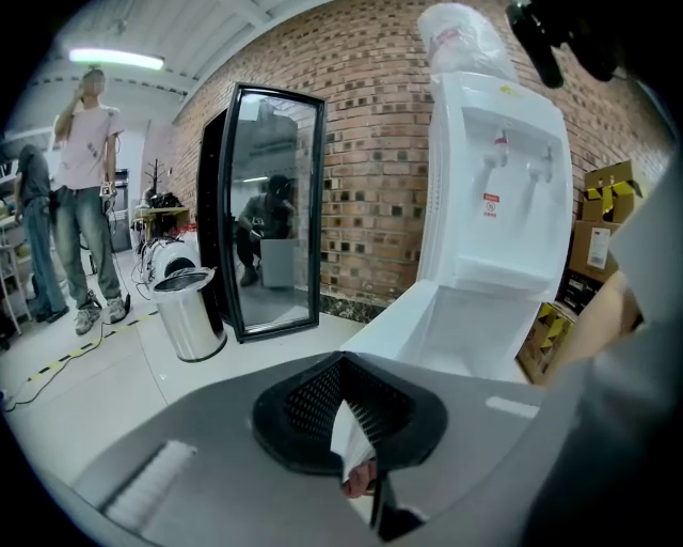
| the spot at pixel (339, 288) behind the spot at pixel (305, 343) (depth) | 0.19m. |
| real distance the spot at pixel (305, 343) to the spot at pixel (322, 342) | 0.07m. |
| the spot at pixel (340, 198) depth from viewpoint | 0.71m. |
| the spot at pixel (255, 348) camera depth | 0.59m. |
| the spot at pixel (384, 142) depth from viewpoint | 0.57m. |
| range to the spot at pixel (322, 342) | 0.67m. |
